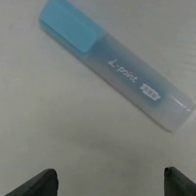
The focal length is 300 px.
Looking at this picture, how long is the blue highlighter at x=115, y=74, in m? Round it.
0.12 metres
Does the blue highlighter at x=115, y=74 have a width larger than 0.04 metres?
No
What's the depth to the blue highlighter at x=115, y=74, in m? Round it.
0.19 metres
